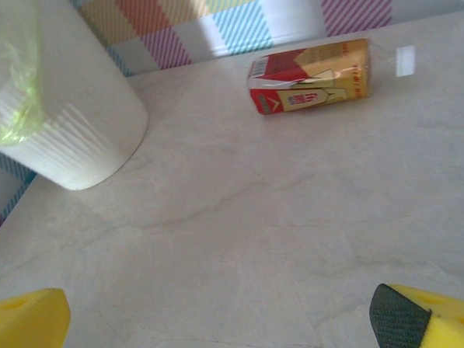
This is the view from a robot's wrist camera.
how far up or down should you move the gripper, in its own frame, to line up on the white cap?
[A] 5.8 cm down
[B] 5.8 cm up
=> B
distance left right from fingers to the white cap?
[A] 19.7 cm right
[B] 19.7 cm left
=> A
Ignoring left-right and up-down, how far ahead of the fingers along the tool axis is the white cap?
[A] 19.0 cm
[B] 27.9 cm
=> B
